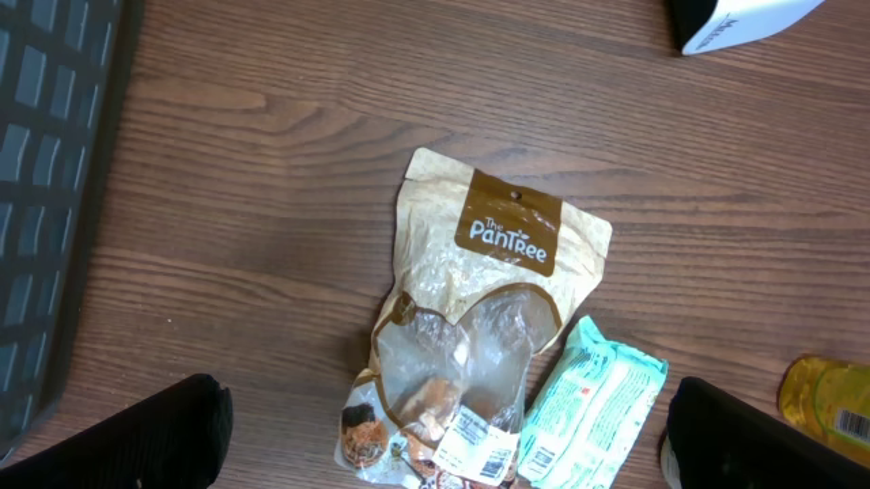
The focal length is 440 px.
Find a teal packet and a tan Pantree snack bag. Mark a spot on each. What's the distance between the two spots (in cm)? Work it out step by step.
Teal packet: pixel (587, 414), depth ≈ 30.3 cm
Tan Pantree snack bag: pixel (499, 251), depth ≈ 28.5 cm
Gap in the image plane ≈ 12.9 cm
Depth gap = 30.3 - 28.5 = 1.8 cm
Straight-line distance = sqrt(gap in the image plane^2 + depth gap^2) = sqrt(12.9^2 + 1.8^2) = 13.0 cm
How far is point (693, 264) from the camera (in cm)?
33.3
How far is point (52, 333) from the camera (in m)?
0.26
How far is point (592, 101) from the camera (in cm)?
32.5
